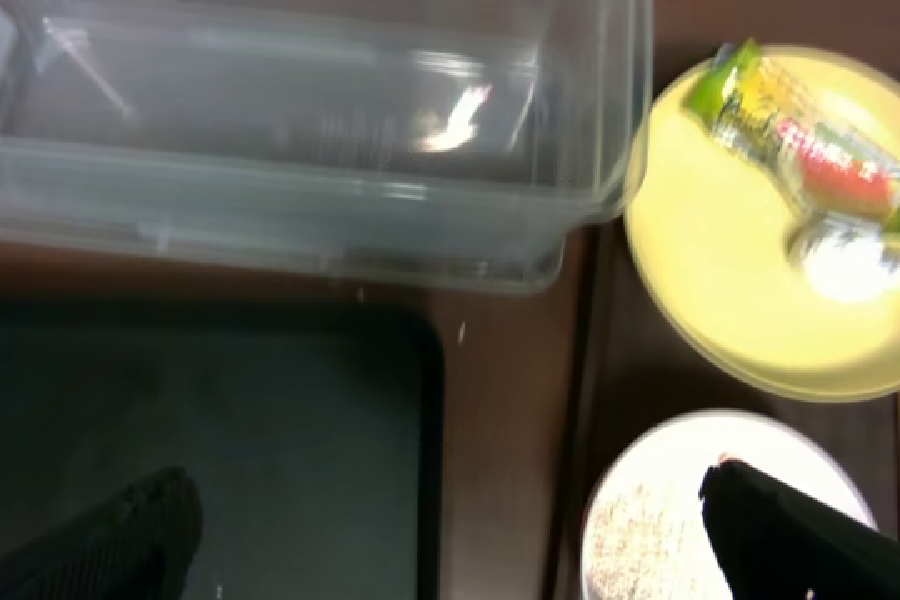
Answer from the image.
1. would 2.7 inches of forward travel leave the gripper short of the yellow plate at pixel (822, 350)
Yep.
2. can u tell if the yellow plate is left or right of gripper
Right.
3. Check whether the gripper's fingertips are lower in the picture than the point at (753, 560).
Nope.
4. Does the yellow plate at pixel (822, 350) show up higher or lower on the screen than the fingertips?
Higher.
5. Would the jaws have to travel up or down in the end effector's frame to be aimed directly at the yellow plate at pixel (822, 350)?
Down.
